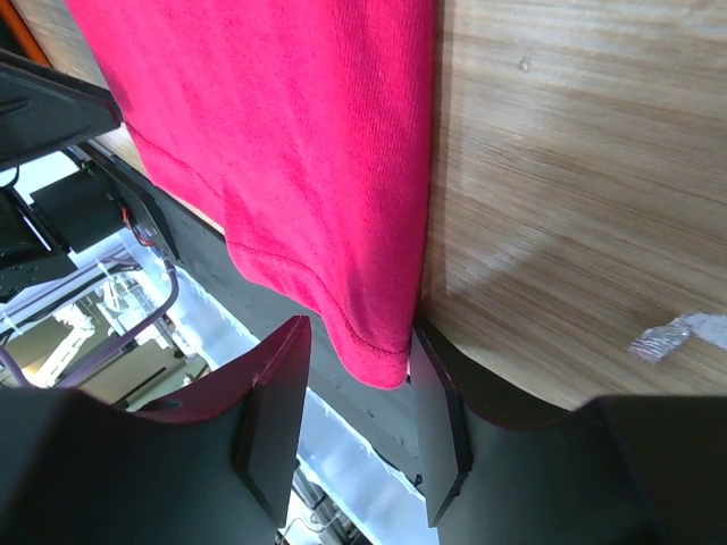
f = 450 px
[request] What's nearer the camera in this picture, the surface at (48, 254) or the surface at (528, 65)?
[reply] the surface at (528, 65)
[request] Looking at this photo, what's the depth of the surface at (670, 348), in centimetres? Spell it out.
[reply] eight centimetres
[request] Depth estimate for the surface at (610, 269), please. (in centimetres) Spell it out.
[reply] eight centimetres
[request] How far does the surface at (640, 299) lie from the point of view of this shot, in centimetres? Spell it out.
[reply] eight centimetres
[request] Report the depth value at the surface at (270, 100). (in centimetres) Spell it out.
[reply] thirteen centimetres
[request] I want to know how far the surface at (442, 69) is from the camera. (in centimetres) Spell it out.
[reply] eight centimetres
